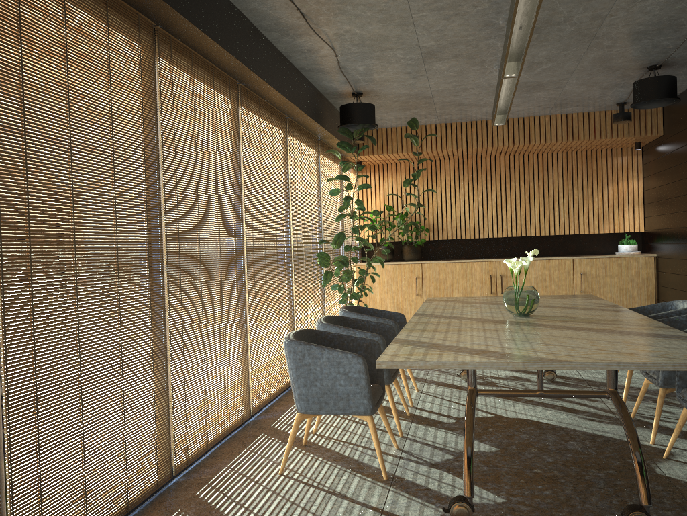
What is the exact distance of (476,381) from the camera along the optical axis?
376 centimetres

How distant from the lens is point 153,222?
3872 millimetres

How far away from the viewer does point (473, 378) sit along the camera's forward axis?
12.3ft

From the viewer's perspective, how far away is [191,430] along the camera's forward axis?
14.1ft

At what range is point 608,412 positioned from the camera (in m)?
5.26

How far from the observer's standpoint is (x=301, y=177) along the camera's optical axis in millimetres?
7333

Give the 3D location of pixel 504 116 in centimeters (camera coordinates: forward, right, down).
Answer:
(638, 173, -151)

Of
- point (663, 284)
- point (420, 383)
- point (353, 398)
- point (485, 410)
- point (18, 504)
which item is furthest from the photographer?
point (663, 284)

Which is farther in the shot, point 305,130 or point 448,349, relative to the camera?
point 305,130

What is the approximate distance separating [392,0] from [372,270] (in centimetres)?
610

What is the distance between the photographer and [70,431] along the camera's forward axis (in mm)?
3026

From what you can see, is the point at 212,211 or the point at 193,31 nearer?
the point at 193,31

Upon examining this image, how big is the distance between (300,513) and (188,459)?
44.8 inches

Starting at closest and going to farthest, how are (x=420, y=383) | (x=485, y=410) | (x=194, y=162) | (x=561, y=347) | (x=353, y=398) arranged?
(x=561, y=347) < (x=353, y=398) < (x=194, y=162) < (x=485, y=410) < (x=420, y=383)

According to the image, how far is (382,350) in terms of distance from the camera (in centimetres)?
479

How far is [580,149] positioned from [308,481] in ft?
26.6

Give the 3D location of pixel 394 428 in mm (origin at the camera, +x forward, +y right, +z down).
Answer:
(5021, 433, 1441)

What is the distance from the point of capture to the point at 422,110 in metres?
8.62

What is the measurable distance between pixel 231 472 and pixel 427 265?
658 centimetres

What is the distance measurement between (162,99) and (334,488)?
9.23 feet

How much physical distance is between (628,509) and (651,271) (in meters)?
7.30

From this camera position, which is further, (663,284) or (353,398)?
(663,284)

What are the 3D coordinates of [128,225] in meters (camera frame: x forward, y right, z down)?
(3.58, -1.29, -0.20)
